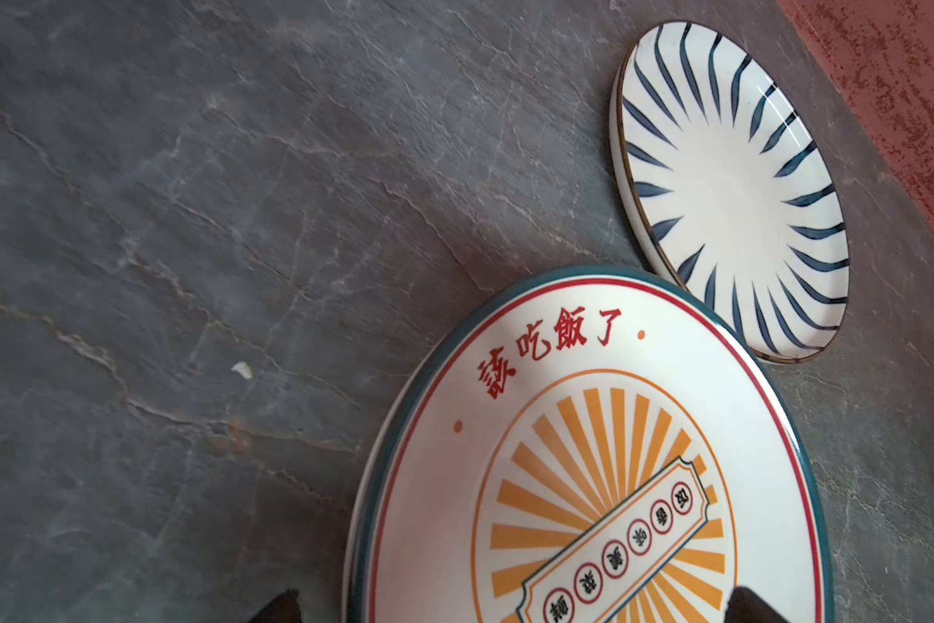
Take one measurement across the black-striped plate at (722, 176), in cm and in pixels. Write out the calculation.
Real span: about 19.8 cm
Edge pixels: (641, 38), (816, 352)
Apparent span = sqrt((816 - 641)^2 + (352 - 38)^2) = 359 px
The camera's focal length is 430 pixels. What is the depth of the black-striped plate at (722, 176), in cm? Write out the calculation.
Depth = focal length * real span / apparent span = 430 * 19.8 / 359 = 23.7 cm
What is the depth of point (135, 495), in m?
0.116
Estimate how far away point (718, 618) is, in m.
0.176
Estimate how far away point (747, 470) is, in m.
0.196
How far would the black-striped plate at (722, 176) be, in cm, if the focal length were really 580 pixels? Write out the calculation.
Depth = focal length * real span / apparent span = 580 * 19.8 / 359 = 32.0 cm
